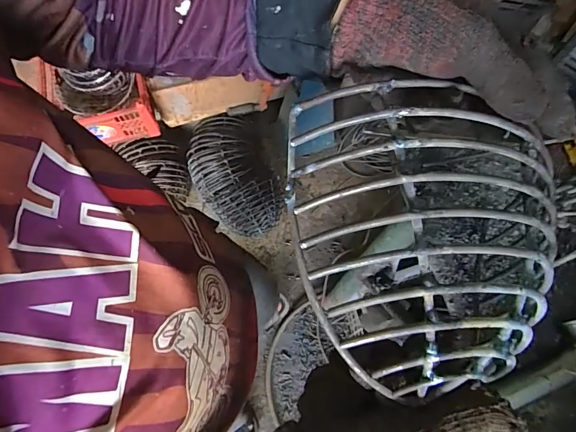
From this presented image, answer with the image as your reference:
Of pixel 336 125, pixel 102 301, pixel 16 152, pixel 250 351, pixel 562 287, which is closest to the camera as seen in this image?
pixel 16 152

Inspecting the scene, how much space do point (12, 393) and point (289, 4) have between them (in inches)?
10.25

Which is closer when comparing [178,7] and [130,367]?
[130,367]

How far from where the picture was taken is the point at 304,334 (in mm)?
1231

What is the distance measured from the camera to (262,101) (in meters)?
1.42

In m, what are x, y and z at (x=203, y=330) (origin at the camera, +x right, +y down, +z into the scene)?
(-0.055, 0.075, 0.260)

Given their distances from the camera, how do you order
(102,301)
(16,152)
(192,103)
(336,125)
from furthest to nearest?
(192,103)
(336,125)
(102,301)
(16,152)

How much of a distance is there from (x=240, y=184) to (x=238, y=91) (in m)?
0.33

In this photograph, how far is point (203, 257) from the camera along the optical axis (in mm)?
288

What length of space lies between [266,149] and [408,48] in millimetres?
1286

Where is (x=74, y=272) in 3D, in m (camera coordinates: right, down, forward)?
(-0.114, 0.030, 0.212)

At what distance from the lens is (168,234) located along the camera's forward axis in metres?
0.27

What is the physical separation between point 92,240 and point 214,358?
0.372 feet

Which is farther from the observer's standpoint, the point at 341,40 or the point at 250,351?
the point at 250,351

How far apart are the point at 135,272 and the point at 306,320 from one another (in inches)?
41.79

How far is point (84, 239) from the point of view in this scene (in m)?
0.22

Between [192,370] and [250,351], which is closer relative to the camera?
[192,370]

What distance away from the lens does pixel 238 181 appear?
1.25 meters

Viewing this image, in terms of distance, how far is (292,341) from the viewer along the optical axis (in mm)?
1224

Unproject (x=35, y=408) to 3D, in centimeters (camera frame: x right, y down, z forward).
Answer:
(-12.3, 9.4, 19.4)

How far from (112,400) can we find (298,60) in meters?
0.23

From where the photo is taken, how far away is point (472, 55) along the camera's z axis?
0.22 metres

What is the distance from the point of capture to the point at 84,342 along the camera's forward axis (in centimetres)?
21.1
